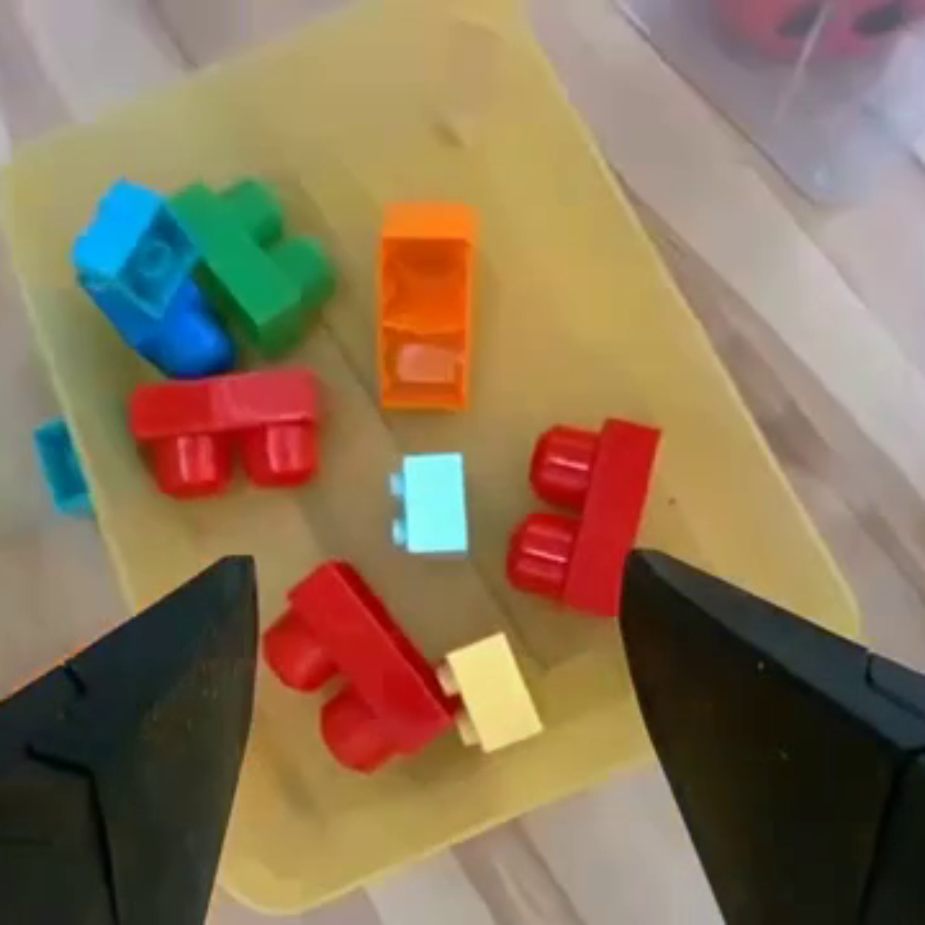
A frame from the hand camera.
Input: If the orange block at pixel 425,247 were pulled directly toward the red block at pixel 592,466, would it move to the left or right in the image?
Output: Right.
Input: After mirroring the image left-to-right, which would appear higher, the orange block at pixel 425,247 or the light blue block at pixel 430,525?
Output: The orange block.
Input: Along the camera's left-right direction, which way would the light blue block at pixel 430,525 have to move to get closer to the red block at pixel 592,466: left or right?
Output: Right.
